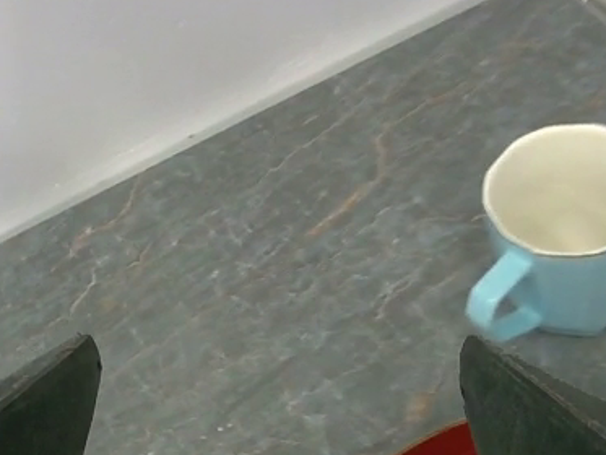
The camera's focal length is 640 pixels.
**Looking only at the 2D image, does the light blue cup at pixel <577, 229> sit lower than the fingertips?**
No.

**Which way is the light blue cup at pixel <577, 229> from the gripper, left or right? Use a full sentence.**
To line up with the light blue cup at pixel <577, 229>, the gripper must shift right.

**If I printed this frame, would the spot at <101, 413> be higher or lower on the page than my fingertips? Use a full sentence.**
The spot at <101, 413> is lower in the frame.

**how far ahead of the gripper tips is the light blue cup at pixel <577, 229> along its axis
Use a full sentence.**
Along the gripper's pointing direction, the light blue cup at pixel <577, 229> lies ahead of the fingertips by 15.6 centimeters.

